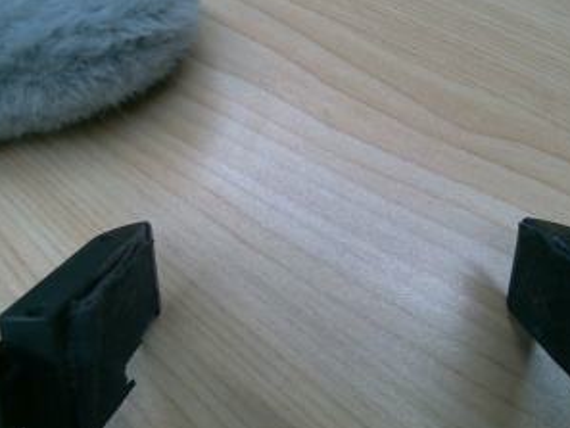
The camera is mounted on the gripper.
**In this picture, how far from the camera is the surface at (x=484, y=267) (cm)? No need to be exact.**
10

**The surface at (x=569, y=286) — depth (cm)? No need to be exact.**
7

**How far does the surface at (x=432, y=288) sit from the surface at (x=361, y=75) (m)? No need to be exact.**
0.07

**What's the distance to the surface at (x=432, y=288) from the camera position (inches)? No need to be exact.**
4

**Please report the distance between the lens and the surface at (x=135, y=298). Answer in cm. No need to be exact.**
8

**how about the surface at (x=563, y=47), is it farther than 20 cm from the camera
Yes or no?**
no

